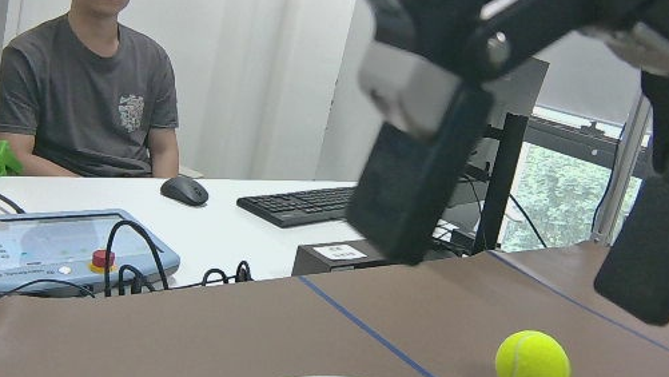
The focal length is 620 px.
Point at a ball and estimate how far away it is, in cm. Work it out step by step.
Pixel: (532, 365)
Endpoints: (496, 366), (569, 366)
Apparent span = 569 - 496 = 73 px
Real span: about 6.7 cm
Depth = focal length * real span / apparent span = 620 * 6.7 / 73 = 56.9 cm
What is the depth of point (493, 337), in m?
0.73
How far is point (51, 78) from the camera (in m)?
1.50
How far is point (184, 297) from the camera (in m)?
0.65
